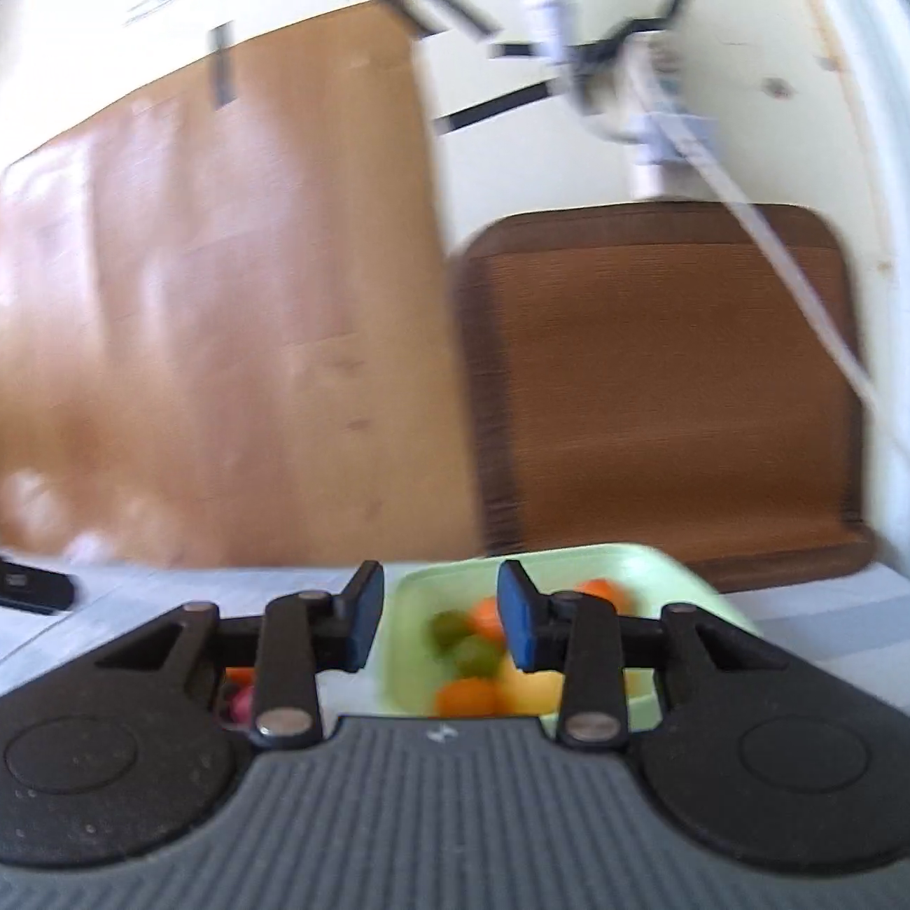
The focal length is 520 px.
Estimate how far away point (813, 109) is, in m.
0.329
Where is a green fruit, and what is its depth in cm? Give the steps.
Position in the image: (448, 627)
Edges: (431, 639), (468, 615)
Span in pixels = √((468 - 431)² + (639 - 615)²) = 44 px
Physical span ≈ 2.7 cm
Distance from the camera = focal length · physical span / span in pixels = 520 · 2.7 / 44 = 31.9 cm
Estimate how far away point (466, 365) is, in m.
0.427
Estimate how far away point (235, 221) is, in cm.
46.2
